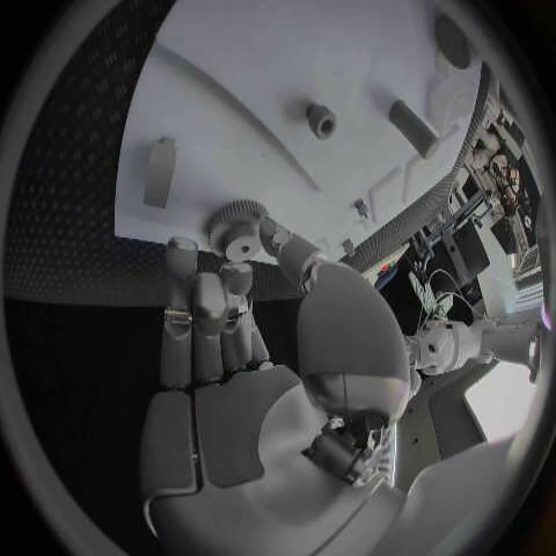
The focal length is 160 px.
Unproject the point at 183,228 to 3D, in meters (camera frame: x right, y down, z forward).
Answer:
(-0.077, -0.033, 0.117)

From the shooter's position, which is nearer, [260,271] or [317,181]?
[317,181]

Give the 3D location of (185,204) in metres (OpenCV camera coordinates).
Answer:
(-0.065, -0.043, 0.099)

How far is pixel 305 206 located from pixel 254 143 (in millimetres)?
85

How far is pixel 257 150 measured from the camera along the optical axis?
88 millimetres

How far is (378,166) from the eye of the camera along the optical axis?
128 millimetres

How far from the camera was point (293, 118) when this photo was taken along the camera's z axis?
0.07 m

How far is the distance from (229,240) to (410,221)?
1.679 ft

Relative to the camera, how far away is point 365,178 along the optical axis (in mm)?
142

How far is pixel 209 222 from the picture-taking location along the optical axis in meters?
0.12

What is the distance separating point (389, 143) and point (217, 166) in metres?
0.15

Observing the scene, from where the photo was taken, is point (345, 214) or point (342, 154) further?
point (345, 214)

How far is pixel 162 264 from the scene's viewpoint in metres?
0.14

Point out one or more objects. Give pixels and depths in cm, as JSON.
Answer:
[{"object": "small grey gear", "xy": [238, 226], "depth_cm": 12.3}]

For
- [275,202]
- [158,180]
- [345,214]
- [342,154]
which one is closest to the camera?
[158,180]

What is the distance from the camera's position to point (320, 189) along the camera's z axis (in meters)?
0.13

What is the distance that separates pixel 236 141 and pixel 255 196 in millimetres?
45

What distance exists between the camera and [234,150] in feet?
0.27
